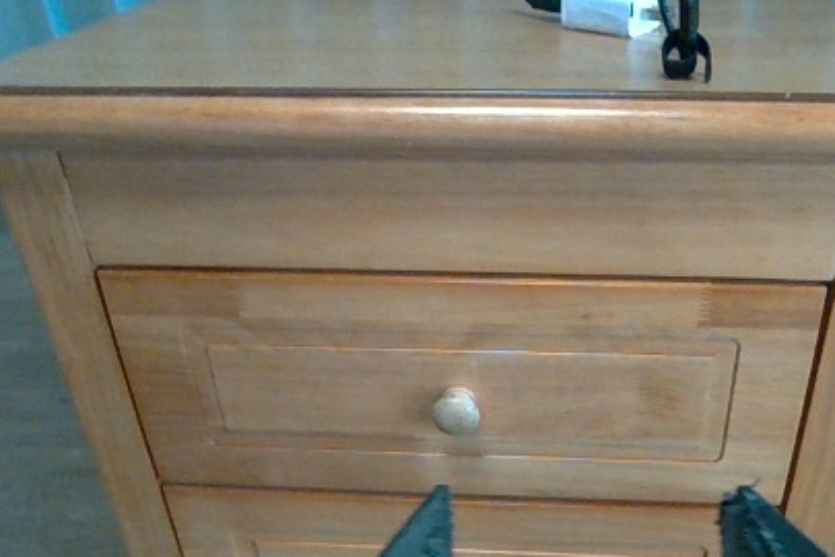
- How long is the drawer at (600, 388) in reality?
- Looks like 38.1 centimetres.
